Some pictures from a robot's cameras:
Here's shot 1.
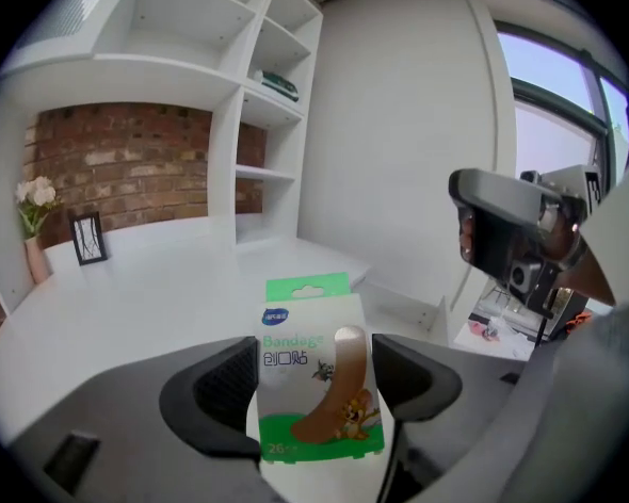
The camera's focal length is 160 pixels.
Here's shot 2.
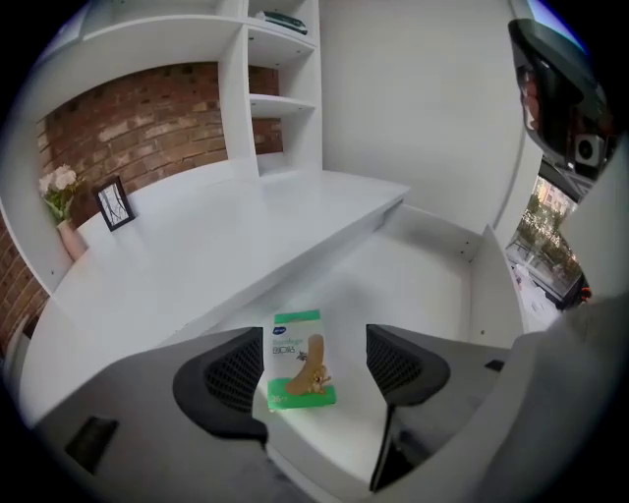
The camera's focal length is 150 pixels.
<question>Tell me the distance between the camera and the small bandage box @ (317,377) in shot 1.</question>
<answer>roughly 7.1 cm</answer>
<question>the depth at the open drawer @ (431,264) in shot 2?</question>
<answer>roughly 31.1 cm</answer>
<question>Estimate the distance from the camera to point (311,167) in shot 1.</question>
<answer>roughly 94.6 cm</answer>
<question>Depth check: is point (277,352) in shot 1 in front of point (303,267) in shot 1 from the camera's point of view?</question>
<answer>yes</answer>
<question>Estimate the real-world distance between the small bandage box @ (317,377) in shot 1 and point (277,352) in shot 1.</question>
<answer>roughly 2.5 cm</answer>
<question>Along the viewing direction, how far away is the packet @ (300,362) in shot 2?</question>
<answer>roughly 16.3 cm</answer>
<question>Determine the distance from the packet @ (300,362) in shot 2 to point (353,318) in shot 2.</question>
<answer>roughly 10.3 cm</answer>
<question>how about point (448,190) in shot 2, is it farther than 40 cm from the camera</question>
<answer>yes</answer>
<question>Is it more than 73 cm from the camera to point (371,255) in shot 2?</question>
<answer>no</answer>
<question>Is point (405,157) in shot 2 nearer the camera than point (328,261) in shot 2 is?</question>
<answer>no</answer>
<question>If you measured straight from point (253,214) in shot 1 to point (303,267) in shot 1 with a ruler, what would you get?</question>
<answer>roughly 49.8 cm</answer>
